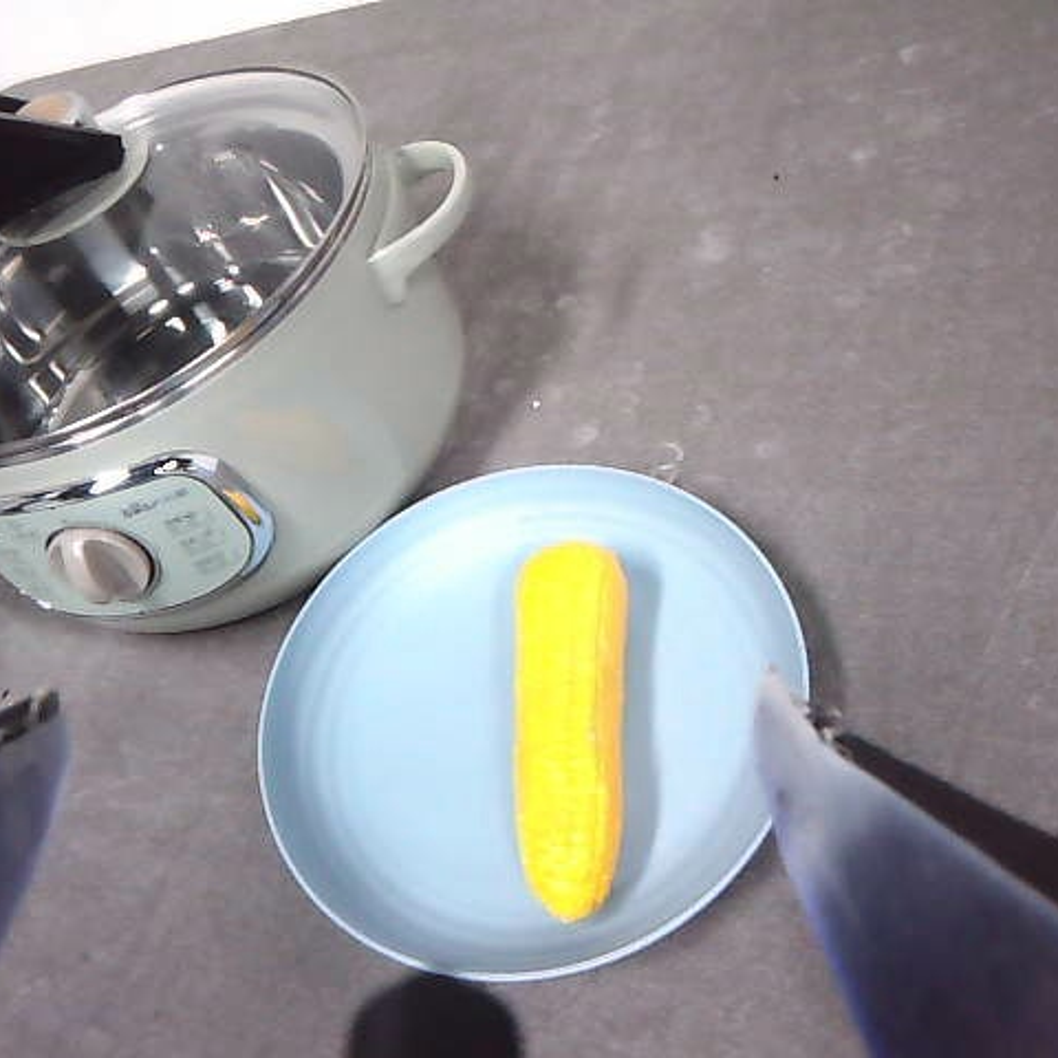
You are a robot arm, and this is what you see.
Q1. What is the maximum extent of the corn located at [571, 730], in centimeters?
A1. 13.1cm

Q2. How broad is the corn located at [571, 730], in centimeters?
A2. 3.6cm

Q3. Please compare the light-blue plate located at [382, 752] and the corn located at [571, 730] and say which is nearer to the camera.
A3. the corn

